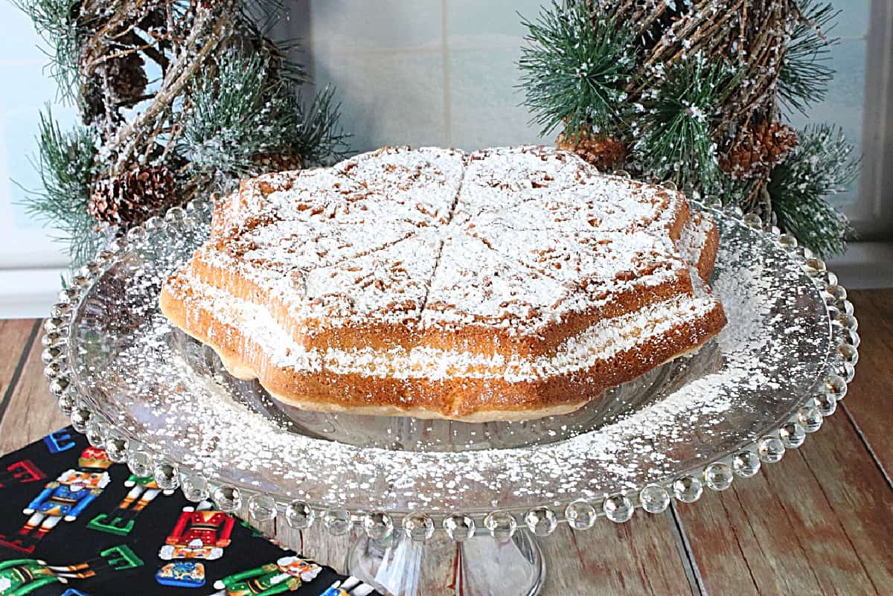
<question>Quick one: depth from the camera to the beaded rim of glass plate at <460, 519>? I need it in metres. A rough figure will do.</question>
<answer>0.59 metres</answer>
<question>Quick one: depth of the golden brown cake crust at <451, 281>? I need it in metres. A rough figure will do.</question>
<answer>0.67 metres</answer>
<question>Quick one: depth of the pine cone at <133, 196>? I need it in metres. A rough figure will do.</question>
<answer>0.89 metres</answer>
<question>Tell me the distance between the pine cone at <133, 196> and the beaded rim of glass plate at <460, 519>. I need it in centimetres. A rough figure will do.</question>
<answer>37 centimetres</answer>
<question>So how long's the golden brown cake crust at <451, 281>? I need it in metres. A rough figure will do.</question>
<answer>0.22 metres</answer>
